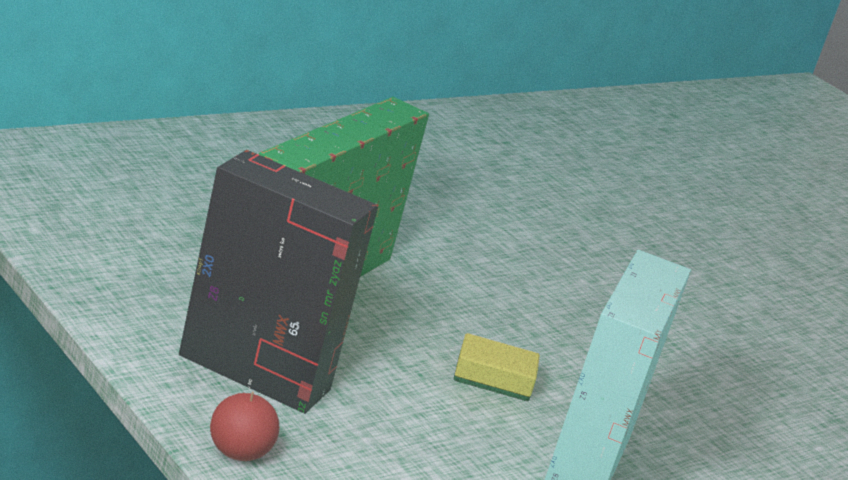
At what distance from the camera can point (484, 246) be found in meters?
2.147

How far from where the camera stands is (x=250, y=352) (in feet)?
5.587

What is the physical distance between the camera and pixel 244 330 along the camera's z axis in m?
1.696

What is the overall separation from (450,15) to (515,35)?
0.152 meters

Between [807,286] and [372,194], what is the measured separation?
712 millimetres

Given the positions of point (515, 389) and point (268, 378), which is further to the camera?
point (515, 389)

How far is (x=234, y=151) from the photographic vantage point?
7.267 feet

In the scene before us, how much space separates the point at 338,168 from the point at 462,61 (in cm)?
78.7

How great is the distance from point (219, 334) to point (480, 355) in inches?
12.01

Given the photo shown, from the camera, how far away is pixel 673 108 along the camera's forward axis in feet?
9.118

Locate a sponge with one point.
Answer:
(497, 367)

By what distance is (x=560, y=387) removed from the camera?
1877mm

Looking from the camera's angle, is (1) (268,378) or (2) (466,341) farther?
(2) (466,341)

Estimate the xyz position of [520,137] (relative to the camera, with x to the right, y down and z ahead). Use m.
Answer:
(0.149, -0.158, 2.503)

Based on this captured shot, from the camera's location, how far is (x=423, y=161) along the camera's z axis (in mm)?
2337

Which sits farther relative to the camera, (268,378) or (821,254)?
(821,254)

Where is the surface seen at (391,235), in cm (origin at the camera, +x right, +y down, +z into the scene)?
(-4.0, -0.6, 201.8)

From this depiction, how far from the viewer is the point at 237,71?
2291mm
